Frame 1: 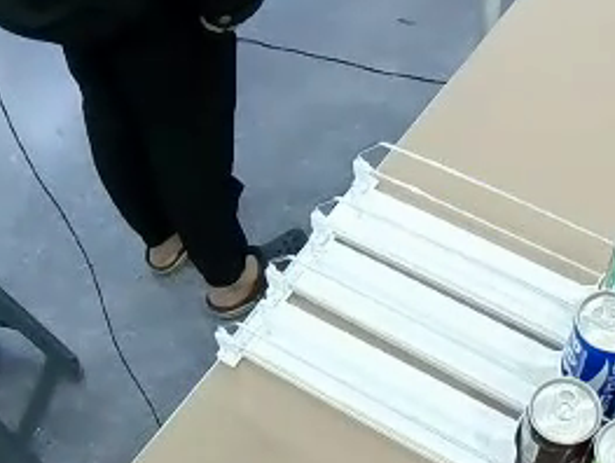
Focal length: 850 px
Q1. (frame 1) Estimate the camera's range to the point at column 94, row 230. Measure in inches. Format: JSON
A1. {"estimate_in": 79.9}

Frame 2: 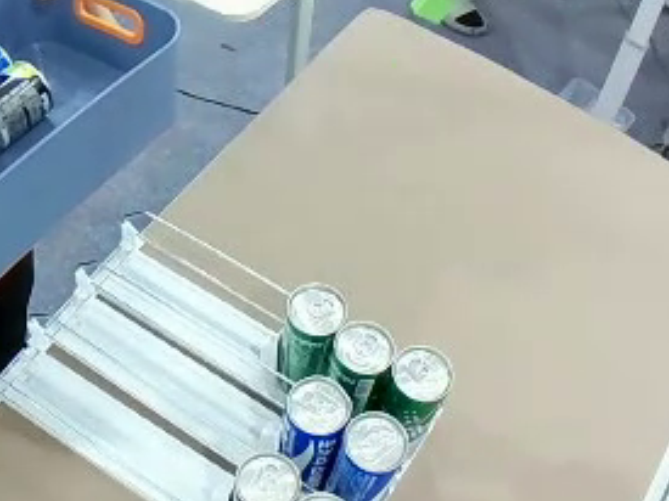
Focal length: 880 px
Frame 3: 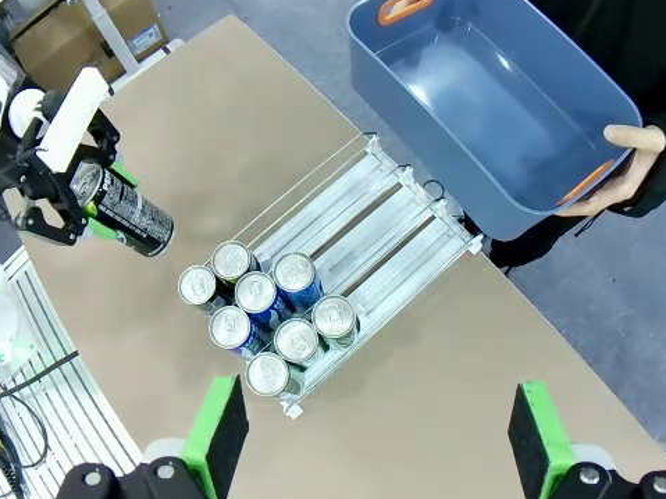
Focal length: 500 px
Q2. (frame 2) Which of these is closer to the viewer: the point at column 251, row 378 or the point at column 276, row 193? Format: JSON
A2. {"estimate": "point at column 251, row 378"}

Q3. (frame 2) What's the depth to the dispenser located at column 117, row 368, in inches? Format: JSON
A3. {"estimate_in": 32.6}

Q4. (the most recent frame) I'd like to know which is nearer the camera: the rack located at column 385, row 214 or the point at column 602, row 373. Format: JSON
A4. {"estimate": "rack located at column 385, row 214"}

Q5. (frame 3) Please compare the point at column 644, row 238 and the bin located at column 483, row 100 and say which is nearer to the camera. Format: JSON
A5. {"estimate": "bin located at column 483, row 100"}

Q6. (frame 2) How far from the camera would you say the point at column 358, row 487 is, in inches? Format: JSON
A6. {"estimate_in": 27.6}

